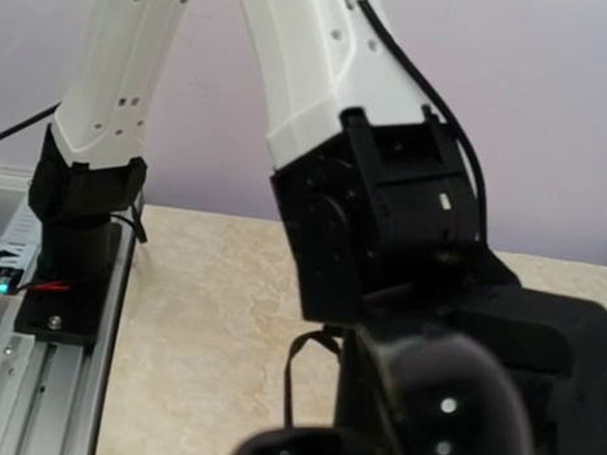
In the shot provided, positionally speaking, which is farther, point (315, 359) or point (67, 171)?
point (315, 359)

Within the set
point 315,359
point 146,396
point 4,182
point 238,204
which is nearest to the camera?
point 146,396

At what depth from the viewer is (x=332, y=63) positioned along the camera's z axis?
26.3cm

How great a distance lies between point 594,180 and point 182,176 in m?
0.562

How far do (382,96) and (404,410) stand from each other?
0.146 metres

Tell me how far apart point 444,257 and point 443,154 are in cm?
4.5

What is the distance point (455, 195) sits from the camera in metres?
0.280

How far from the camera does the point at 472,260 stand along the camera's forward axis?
290 mm

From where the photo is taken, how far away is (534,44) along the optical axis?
30.48 inches

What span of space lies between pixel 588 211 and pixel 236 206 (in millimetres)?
498

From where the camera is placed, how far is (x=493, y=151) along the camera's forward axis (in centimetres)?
83.9

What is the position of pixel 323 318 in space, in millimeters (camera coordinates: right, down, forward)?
(8, 38, 270)

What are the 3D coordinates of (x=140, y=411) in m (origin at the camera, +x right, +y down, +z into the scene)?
(-0.120, 0.135, 0.465)

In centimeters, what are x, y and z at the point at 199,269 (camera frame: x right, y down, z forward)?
(-10.5, 4.2, 65.7)

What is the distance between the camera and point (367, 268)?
254 mm

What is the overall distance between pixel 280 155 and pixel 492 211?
2.155ft

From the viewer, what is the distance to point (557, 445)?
0.204 metres

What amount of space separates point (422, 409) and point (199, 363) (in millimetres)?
385

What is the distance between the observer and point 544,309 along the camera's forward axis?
0.229 m

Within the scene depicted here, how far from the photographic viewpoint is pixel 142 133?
0.498 meters

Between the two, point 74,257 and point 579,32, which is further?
point 579,32

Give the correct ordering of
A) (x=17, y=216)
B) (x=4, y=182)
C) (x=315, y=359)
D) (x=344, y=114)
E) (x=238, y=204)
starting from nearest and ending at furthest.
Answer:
(x=344, y=114)
(x=315, y=359)
(x=17, y=216)
(x=4, y=182)
(x=238, y=204)

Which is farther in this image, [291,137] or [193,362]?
[193,362]
